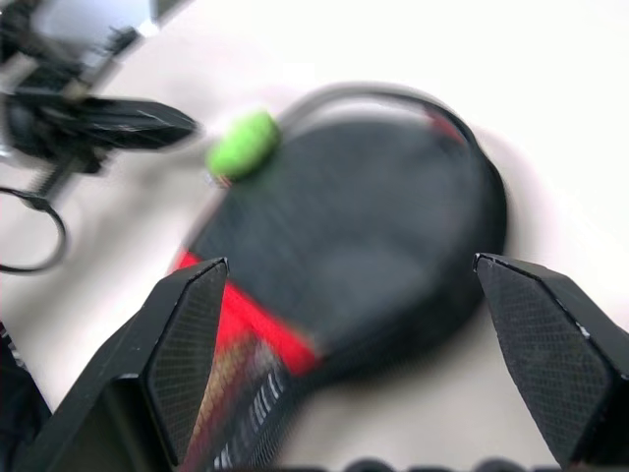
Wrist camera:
Please report the distance between the lens and the point at (x=235, y=286). [millimeters] A rough figure will do.
210 mm

Please report the distance between the lens and the point at (x=243, y=150). [millimeters] A rough figure will do.
253 mm

Please report the distance between the lens and the point at (x=256, y=192). [millimeters] A rough figure will do.
250 mm

Please report the distance between the lens and the point at (x=64, y=366). [millimeters] A rough figure will do.
267 mm

Please report the distance between the lens and the point at (x=552, y=438). [millimeters] A rough figure will do.
71 mm

Please report the distance between the lens and the point at (x=306, y=371). [millimeters] A rough figure will do.
170 mm

I want to know how far the point at (x=327, y=193) is from the camera. [millimeters] A rough figure will do.
227 mm

